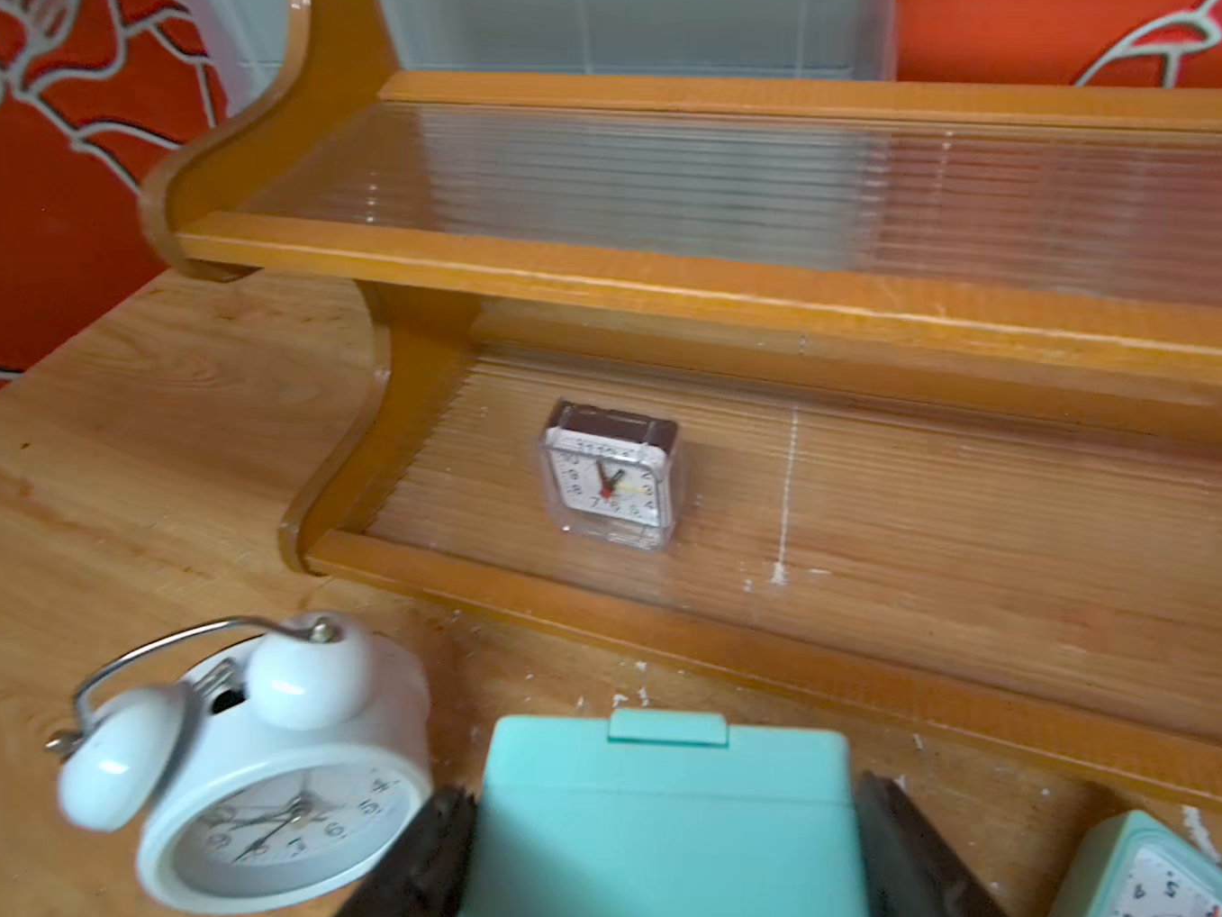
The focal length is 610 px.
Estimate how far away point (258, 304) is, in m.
0.481
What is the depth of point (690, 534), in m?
0.311
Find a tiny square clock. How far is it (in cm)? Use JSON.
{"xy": [607, 453], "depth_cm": 26.0}
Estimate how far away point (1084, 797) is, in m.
0.229
